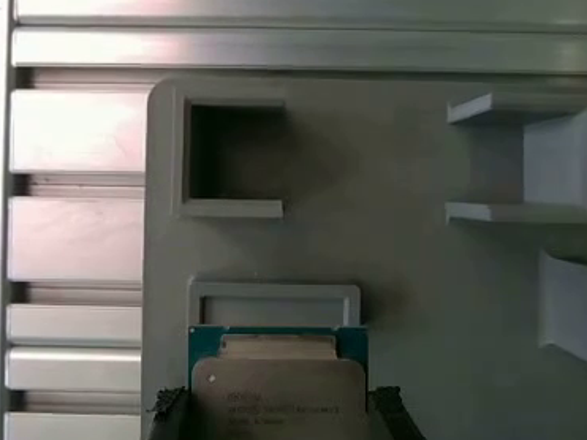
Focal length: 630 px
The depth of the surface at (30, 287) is 23.0 centimeters.
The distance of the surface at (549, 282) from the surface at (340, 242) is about 7.5 centimeters.
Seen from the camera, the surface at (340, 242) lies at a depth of 22.7 centimeters.
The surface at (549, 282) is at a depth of 23.1 centimeters.
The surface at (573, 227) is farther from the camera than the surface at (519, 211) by 4.2 centimeters.
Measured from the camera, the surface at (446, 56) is 23.2 centimeters away.
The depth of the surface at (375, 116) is 22.5 centimeters.
